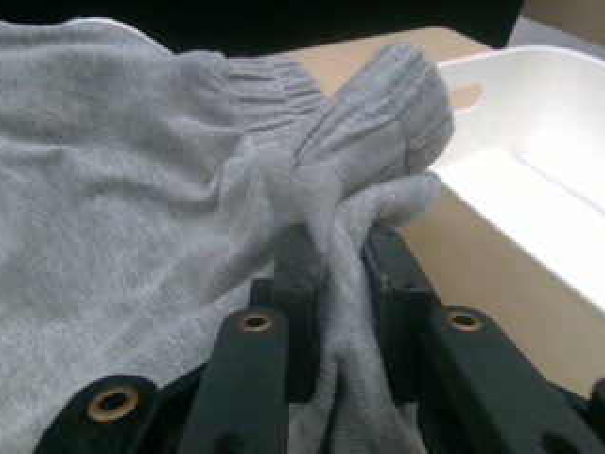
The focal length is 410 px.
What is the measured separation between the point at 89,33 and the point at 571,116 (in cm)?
33.9

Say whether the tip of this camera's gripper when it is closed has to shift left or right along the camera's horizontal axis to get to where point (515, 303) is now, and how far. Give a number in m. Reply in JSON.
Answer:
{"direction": "right", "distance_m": 0.085}

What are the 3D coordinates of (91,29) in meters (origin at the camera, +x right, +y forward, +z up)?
(-0.082, 0.157, 0.077)

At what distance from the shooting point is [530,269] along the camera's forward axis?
0.527 feet

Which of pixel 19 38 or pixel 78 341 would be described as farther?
pixel 19 38

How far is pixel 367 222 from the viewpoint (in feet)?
0.319

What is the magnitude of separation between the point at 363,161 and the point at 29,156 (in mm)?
118

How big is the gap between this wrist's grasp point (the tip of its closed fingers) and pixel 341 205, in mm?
17

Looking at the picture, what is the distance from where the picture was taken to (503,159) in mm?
371

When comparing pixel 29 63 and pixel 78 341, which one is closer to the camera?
pixel 78 341

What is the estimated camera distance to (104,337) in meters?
0.107

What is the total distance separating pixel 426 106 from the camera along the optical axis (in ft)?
0.405

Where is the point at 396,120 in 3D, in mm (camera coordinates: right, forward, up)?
(26, 116, 30)

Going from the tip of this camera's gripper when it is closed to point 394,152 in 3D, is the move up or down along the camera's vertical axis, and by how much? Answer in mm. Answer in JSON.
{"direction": "up", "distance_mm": 27}

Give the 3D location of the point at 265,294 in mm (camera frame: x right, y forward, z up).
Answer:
(-8, 84, -14)

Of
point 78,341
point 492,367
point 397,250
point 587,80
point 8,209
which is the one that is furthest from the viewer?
point 587,80

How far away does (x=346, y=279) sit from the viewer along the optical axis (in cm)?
8.7

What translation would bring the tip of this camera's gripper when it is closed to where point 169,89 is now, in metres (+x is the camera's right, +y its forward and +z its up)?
(-0.059, 0.045, 0.059)

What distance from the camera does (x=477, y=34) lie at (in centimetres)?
128.4

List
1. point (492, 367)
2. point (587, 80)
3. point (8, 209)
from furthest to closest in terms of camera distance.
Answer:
point (587, 80), point (8, 209), point (492, 367)

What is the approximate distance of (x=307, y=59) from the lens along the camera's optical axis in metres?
0.533

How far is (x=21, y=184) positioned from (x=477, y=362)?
147 millimetres

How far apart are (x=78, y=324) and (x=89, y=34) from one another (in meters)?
0.112

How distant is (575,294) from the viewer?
0.480ft

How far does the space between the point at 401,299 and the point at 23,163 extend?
13.8 centimetres

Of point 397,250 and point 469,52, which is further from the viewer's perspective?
point 469,52

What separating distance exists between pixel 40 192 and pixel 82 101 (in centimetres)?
3.8
